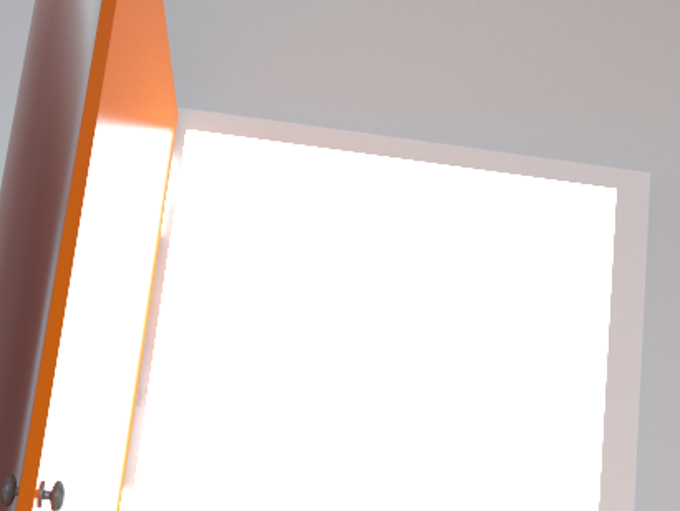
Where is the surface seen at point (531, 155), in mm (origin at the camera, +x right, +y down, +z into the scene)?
(375, -197, 2988)

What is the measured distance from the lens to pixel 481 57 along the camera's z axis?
3.04m

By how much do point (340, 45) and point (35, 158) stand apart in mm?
983

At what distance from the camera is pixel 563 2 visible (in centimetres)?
311

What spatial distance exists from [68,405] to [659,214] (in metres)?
1.48

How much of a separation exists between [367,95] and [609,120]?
0.49 m

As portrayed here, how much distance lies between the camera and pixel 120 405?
2439 mm

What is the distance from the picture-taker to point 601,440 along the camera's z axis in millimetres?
2790

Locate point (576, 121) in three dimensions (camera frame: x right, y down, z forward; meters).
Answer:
(0.47, -0.26, 3.02)

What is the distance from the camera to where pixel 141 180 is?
7.88ft

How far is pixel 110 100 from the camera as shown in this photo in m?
1.98

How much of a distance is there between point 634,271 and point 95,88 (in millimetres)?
1355

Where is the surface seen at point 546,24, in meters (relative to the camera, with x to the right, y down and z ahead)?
(0.42, -0.47, 3.09)

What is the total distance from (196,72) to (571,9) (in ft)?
2.57

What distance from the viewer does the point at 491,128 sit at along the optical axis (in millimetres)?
2995

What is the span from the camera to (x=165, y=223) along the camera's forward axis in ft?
9.20

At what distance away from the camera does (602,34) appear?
3.10 metres
